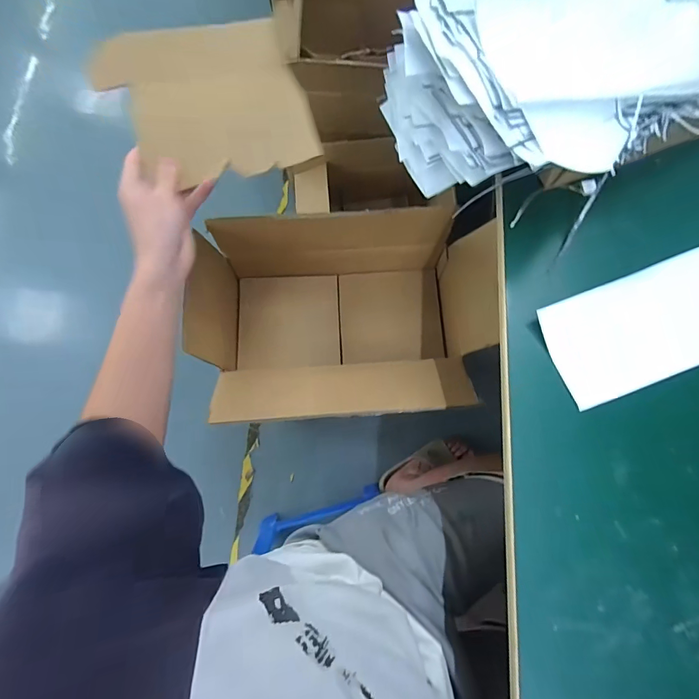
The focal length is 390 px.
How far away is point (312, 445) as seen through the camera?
107.5 centimetres

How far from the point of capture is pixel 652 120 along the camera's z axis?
1.269 ft

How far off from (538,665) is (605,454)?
19.6 centimetres

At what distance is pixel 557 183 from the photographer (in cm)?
44.8

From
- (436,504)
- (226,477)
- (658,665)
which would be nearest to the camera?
(658,665)

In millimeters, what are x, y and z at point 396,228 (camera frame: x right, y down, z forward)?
(75, -195, 627)

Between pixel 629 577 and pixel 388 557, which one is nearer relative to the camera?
pixel 629 577

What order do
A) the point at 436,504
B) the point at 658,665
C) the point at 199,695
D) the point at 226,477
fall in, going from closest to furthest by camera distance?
1. the point at 199,695
2. the point at 658,665
3. the point at 436,504
4. the point at 226,477

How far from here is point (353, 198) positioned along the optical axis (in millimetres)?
1164

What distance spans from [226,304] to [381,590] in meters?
0.534

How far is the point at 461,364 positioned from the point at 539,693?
0.409 meters

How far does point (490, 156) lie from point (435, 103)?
85mm

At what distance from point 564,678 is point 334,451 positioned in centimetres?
78.0

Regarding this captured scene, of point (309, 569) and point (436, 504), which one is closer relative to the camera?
point (309, 569)

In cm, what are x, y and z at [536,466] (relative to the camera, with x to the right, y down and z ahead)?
(18.2, 11.3, 37.7)

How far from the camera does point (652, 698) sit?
0.323m

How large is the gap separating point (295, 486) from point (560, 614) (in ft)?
2.611

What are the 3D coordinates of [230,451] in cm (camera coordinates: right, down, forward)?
(-32.2, 27.6, 105.3)

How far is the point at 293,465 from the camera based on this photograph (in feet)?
3.481

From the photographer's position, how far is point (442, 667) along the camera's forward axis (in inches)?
17.78

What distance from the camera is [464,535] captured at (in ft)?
1.754

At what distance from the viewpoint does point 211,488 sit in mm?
1018
